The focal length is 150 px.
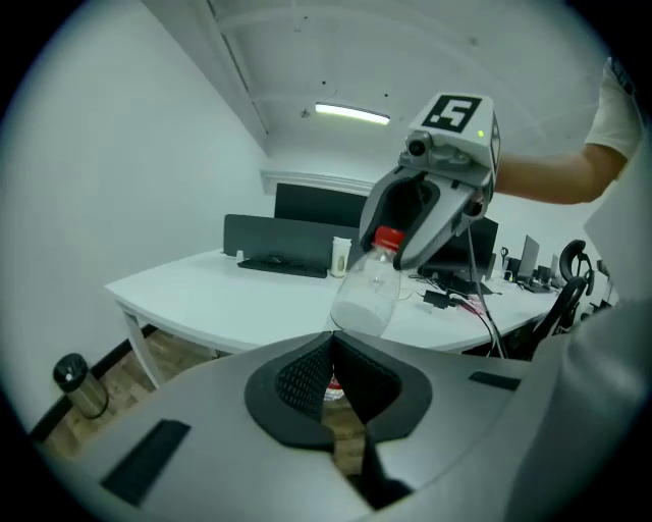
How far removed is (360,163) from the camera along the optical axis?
3216 mm

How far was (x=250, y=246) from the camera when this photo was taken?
800 mm

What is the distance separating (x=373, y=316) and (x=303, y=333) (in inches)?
10.55

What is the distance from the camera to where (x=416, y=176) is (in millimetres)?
139

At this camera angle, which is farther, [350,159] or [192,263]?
[350,159]

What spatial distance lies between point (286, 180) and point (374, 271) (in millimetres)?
3574

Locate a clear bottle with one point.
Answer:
(367, 294)

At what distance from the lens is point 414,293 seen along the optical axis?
659mm

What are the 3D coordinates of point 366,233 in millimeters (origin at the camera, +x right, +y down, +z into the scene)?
(37, -23, 149)

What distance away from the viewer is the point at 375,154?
3178mm

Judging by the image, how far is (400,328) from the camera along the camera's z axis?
0.389m

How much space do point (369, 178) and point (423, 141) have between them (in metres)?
3.716

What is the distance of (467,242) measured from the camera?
709mm

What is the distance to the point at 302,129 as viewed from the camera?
116.52 inches

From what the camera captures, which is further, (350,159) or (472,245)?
(350,159)

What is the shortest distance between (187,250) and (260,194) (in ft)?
7.189

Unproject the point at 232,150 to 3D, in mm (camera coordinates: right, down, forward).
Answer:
(-1390, -1557, 1755)

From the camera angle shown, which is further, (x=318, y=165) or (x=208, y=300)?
(x=318, y=165)
